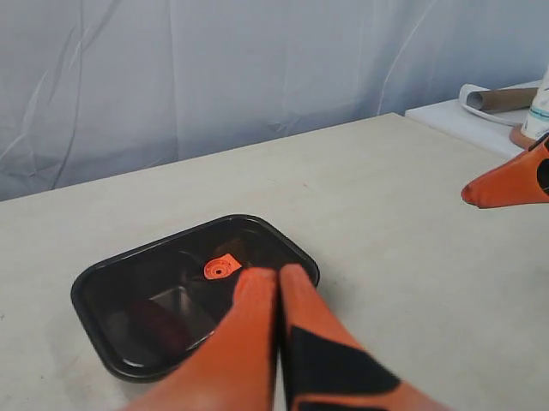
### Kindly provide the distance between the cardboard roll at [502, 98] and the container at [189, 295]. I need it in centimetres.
97.2

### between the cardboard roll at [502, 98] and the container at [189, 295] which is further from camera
cardboard roll

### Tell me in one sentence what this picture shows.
A black tray with a small orange piece in it sits on a pale table, with orange and black gripper fingers in the foreground, another orange tip at the right, and a pale sheet hanging behind.

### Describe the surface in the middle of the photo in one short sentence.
It is a plain, pale, flat tabletop.

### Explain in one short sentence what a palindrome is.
A palindrome is a word or phrase that reads the same forwards and backwards.

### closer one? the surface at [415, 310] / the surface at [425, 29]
surface at [415, 310]

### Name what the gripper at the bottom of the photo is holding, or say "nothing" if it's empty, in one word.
Nothing

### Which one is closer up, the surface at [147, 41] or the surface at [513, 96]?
surface at [147, 41]

